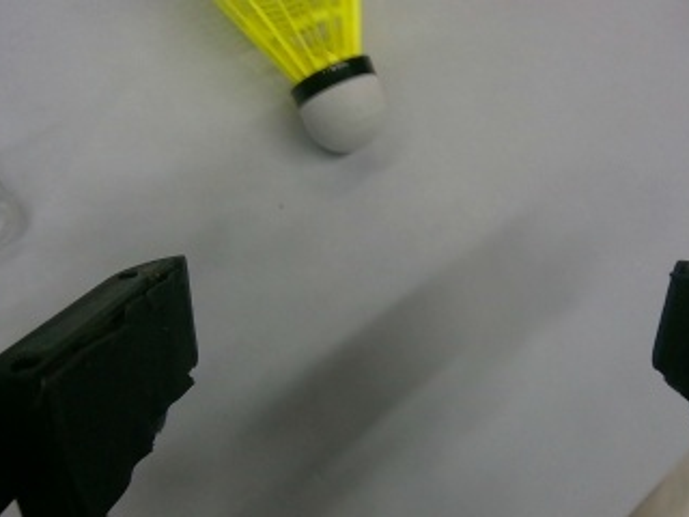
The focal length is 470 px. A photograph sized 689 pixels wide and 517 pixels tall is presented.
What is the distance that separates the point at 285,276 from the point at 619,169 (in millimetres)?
132

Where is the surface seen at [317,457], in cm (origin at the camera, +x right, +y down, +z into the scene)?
(-0.8, 6.0, 14.1)

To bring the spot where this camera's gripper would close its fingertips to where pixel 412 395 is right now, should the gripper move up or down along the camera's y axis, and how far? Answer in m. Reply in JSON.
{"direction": "down", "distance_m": 0.041}

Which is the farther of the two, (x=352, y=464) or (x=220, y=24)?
(x=220, y=24)

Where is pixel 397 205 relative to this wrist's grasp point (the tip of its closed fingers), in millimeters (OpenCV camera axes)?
(-1, -20, 48)

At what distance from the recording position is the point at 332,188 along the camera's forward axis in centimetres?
15.7

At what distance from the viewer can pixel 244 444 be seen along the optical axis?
14.0cm

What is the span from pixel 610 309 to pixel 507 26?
0.373 ft

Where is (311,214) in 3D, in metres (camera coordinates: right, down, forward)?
(-0.010, -0.014, 0.154)

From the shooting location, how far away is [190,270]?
5.79 inches

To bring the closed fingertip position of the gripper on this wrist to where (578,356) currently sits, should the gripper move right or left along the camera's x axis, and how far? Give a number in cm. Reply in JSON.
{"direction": "right", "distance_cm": 6.2}

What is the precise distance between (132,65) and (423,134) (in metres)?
0.10

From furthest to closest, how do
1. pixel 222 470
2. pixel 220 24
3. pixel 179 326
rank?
pixel 220 24, pixel 222 470, pixel 179 326

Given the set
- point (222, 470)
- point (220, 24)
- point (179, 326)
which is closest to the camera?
point (179, 326)

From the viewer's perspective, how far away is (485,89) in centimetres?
17.0

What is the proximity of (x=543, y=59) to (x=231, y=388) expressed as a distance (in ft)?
0.54

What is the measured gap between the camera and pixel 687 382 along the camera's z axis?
76 mm

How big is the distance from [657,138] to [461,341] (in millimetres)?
116

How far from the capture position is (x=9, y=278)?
14.1cm

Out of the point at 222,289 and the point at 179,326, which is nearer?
the point at 179,326

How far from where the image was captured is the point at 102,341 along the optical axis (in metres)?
0.07

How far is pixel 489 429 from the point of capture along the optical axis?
0.15 meters

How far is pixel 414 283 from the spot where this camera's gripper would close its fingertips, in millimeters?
44

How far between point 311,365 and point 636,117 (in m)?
0.16

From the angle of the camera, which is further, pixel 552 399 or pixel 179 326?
pixel 552 399

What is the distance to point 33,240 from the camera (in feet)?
0.47

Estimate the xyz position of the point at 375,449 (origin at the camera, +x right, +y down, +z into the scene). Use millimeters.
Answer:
(10, 59, 143)
